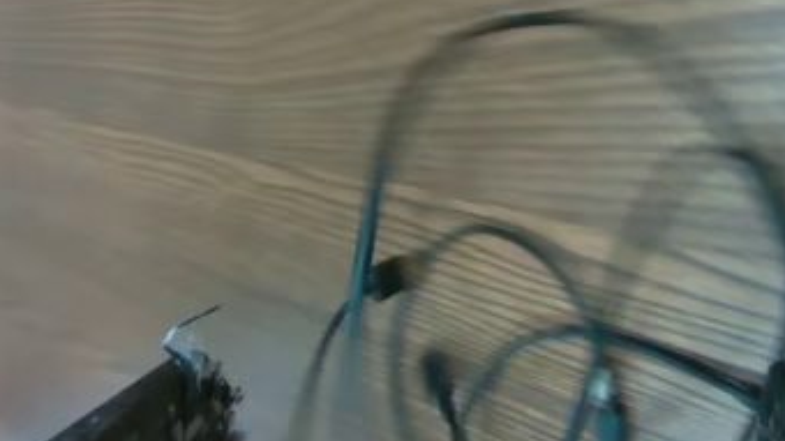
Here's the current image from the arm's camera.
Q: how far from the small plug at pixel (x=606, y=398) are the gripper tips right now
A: Estimated at 21.9cm.
